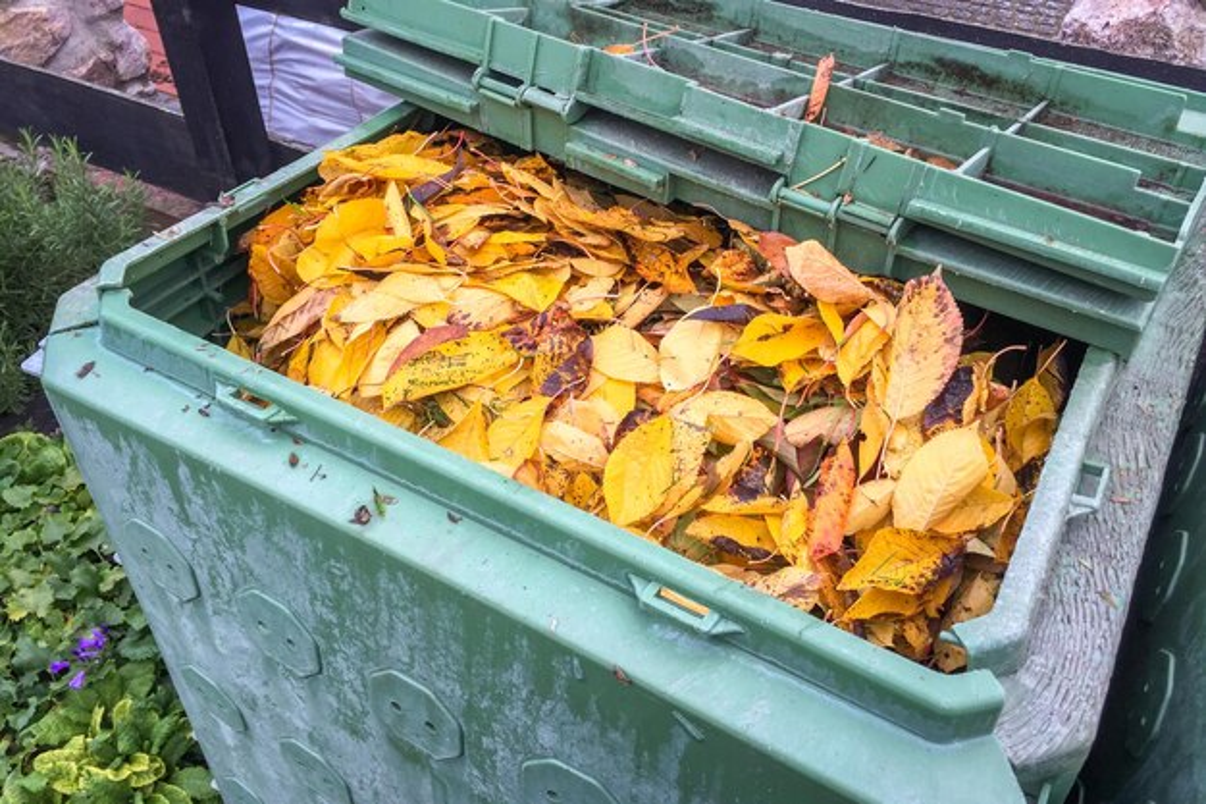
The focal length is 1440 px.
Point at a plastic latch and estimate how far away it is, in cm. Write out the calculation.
Location: (682, 608)
Opposite edges: (629, 581), (742, 633)
Apparent size = √((742 - 629)² + (633 - 581)²) = 124 px
Physical size ≈ 7.4 cm
Distance from the camera = focal length · physical size / apparent size = 1440 · 7.4 / 124 = 85.9 cm
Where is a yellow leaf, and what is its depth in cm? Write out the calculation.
Location: (921, 348)
Opposite edges: (906, 417), (939, 276)
Apparent size = √((939 - 906)² + (417 - 276)²) = 145 px
Physical size ≈ 9.9 cm
Distance from the camera = focal length · physical size / apparent size = 1440 · 9.9 / 145 = 98.3 cm
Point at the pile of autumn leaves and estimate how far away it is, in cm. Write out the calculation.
Location: (665, 376)
Opposite edges: (266, 220), (1023, 515)
Apparent size = √((1023 - 266)² + (515 - 220)²) = 812 px
Physical size ≈ 59.3 cm
Distance from the camera = focal length · physical size / apparent size = 1440 · 59.3 / 812 = 105.2 cm
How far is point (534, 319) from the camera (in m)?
1.110
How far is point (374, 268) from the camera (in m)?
1.141
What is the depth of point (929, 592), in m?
0.916
